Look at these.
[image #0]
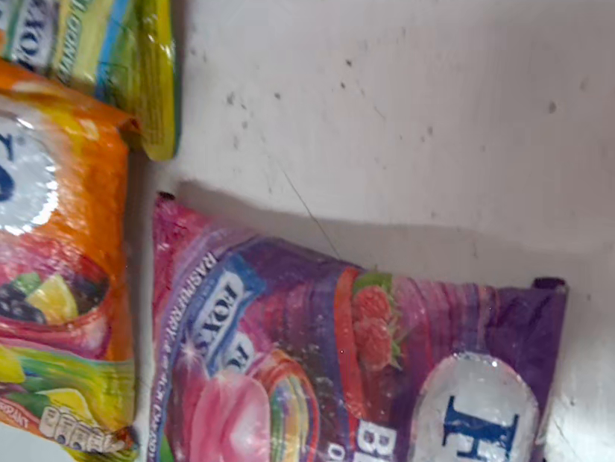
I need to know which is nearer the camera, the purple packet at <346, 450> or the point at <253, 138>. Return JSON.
{"result": "purple packet at <346, 450>"}
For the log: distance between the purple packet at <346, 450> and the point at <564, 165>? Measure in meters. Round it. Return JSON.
{"result_m": 0.09}
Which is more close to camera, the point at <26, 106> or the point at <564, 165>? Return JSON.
{"result": "point at <564, 165>"}
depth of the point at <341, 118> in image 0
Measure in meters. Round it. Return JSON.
{"result_m": 0.16}
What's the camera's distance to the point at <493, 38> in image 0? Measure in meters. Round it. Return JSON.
{"result_m": 0.14}
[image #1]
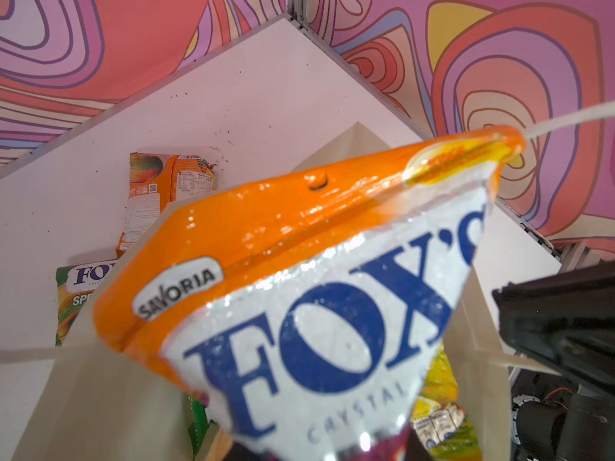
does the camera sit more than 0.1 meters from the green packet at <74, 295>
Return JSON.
{"result": true}
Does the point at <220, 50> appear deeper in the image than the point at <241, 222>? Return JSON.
{"result": true}
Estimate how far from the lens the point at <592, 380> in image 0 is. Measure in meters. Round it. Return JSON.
{"result_m": 0.13}
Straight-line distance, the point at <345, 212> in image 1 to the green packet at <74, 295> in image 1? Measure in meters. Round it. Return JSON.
{"result_m": 0.40}
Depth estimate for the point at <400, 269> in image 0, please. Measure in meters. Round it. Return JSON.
{"result_m": 0.16}
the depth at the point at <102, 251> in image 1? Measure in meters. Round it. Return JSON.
{"result_m": 0.38}
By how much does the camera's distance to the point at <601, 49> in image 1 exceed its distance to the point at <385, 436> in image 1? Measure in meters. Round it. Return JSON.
{"result_m": 0.23}
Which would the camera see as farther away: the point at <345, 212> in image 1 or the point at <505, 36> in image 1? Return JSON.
{"result": "point at <505, 36> in image 1"}
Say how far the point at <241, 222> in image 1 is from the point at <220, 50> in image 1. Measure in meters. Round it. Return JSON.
{"result_m": 0.59}
